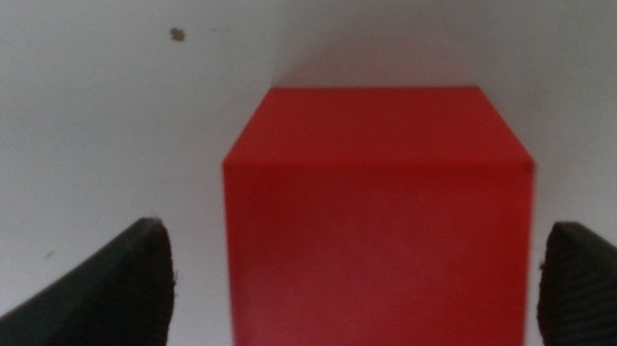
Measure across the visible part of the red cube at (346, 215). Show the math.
True size ≈ 5.2 cm
Edge pixels: (225, 215), (532, 215)
Apparent size = 532 - 225 = 307 px
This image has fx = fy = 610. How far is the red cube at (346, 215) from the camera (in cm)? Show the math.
Depth = focal length * true size / apparent size = 610 * 5.2 / 307 = 10.3 cm
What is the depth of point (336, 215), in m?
0.099
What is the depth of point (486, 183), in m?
0.099
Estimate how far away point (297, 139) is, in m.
0.111
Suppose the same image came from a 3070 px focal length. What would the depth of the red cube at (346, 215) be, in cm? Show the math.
Depth = focal length * true size / apparent size = 3070 * 5.2 / 307 = 52.0 cm
